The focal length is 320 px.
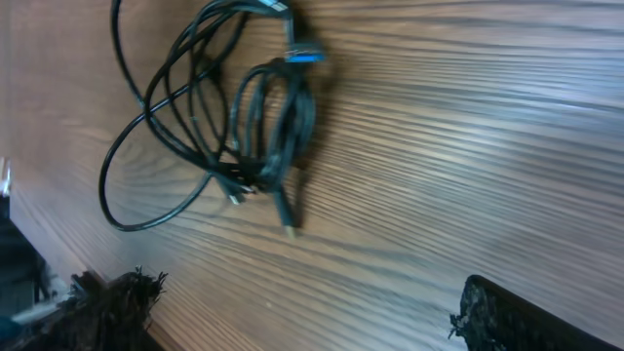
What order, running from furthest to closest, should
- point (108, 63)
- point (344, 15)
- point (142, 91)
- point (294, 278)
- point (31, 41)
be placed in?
point (31, 41) → point (108, 63) → point (142, 91) → point (294, 278) → point (344, 15)

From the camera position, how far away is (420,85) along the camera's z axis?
0.557 feet

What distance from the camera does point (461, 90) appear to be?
0.158 m

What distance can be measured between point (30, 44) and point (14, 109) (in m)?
0.155

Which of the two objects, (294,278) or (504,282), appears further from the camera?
(294,278)

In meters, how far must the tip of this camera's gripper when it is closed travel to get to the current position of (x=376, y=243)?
0.103

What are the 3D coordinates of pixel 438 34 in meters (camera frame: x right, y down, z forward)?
(0.067, -0.072, 0.163)

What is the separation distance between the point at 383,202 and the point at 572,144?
3.58 inches

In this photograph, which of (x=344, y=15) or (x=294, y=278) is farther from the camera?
(x=294, y=278)

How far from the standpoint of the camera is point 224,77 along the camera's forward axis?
0.848ft

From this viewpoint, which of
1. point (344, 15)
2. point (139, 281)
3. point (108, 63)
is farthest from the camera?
point (108, 63)

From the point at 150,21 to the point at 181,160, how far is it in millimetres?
149

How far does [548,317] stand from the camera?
0.066 meters

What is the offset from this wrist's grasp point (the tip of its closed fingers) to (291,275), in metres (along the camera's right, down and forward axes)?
(-0.013, 0.039, 0.134)

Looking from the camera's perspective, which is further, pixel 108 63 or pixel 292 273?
pixel 108 63

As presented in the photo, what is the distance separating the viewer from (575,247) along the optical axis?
13.5cm

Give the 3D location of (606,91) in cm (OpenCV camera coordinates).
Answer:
(12.1, -3.4, 12.7)

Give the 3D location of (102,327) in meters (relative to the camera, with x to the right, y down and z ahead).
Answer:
(-0.047, 0.035, 0.071)

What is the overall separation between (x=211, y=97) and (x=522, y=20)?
22.1cm

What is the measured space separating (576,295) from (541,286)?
0.012 meters

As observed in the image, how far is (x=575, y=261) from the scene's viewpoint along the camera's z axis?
0.445 ft

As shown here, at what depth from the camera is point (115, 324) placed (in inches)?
2.99

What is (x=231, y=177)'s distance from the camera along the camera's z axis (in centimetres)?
20.3

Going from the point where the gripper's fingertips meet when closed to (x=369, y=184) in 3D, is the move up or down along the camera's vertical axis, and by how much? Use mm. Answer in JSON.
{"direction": "up", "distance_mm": 28}

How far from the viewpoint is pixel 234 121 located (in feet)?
0.802

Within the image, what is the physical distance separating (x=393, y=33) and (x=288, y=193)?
0.122m

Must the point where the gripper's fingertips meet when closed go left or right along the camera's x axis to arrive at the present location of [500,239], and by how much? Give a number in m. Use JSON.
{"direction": "right", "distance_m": 0.092}
